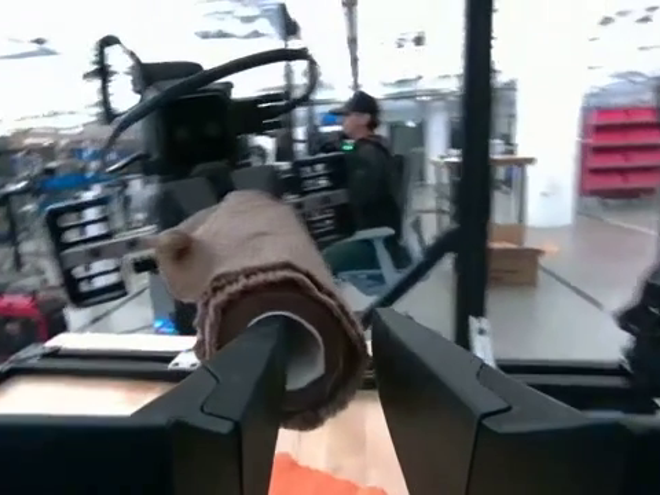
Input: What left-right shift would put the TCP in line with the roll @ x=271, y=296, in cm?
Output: 1.4 cm left
